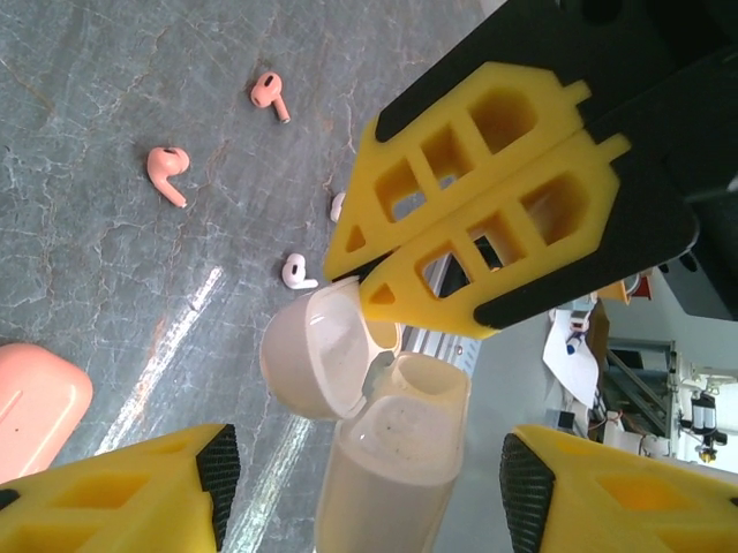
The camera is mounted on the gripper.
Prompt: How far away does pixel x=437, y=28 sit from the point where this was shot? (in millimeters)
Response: 472 millimeters

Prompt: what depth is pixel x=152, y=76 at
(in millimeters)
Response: 235 millimeters

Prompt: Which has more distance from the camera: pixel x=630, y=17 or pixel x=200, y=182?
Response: pixel x=200, y=182

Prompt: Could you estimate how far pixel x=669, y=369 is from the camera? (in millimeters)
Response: 3200 millimeters

